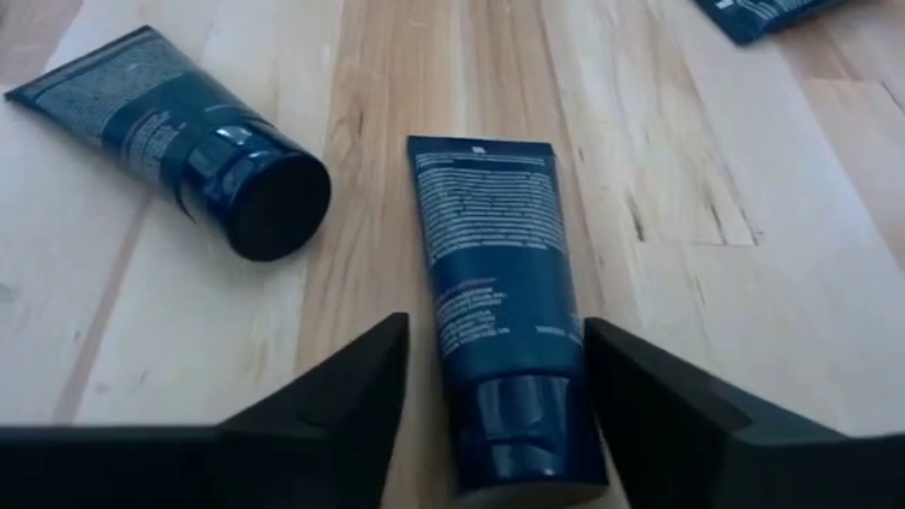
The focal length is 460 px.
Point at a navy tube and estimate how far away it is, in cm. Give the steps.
Position in the image: (495, 294)
Edge pixels: (436, 328), (575, 309)
Size in the image = sqrt((575 - 436)^2 + (328 - 309)^2) = 140 px
True size ≈ 3.1 cm
Depth = focal length * true size / size in the image = 460 * 3.1 / 140 = 10.2 cm
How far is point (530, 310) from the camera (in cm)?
9.5
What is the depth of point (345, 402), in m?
0.066
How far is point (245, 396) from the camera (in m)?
0.103
